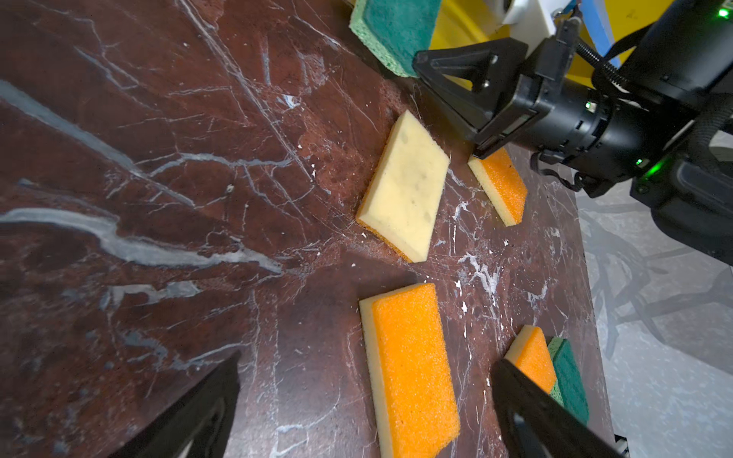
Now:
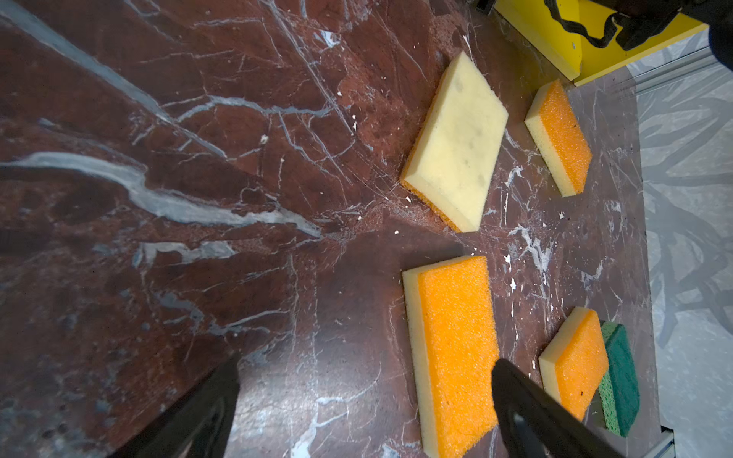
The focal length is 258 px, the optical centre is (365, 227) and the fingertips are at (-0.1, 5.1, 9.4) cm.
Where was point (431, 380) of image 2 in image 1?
[387, 401]
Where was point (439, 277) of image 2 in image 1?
[391, 304]
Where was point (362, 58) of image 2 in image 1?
[320, 116]
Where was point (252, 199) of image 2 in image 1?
[218, 242]
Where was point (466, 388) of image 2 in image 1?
[420, 407]
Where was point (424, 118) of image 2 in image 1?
[377, 164]
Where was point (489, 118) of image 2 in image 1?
[432, 164]
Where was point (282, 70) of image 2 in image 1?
[247, 129]
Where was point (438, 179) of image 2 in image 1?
[387, 218]
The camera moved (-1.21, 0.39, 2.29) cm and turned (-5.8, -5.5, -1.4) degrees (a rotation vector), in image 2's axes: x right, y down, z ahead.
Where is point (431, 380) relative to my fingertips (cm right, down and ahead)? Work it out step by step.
Match in image 1: (387, 401)
Lens distortion: small
Corrected for the turn = (387, 401) rotated by (5.8, 5.5, 1.4) degrees = (406, 368)
Disparity in x = 406 − 431 = -25 px
Pixels from centre = 406 − 365 = 41 px
Depth = (focal length × move right − pixels from centre × move ahead) ÷ disparity = (258 × (-1.21) − 41 × 2.29) ÷ (-25) = (-312.18 − 93.89) ÷ (-25) = -406.07 ÷ (-25) = 16.2 cm
Right of the camera ≈ 4.2 cm
Down from the camera ≈ 9.0 cm
Offset = (right, down, depth) − fingertips = (4.2, 9.0, 16.2) − (-0.1, 5.1, 9.4) = (4.3, 3.9, 6.8) cm
Between the fingers? no
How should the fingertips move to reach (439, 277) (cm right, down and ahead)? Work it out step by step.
Match in image 1: (391, 304)
Lens distortion: small
Corrected for the turn = (391, 304) rotated by (5.8, 5.5, 1.4) degrees = (414, 278)
Disparity in x = 414 − 439 = -25 px
Pixels from centre = 414 − 365 = 49 px
Depth = (focal length × move right − pixels from centre × move ahead) ÷ disparity = (258 × (-1.21) − 49 × 2.29) ÷ (-25) = (-312.18 − 112.21) ÷ (-25) = -424.39 ÷ (-25) = 17.0 cm
Right of the camera ≈ 4.9 cm
Down from the camera ≈ 3.1 cm
Offset = (right, down, depth) − fingertips = (4.9, 3.1, 17.0) − (-0.1, 5.1, 9.4) = (5.0, -2.0, 7.6) cm
Between the fingers? no
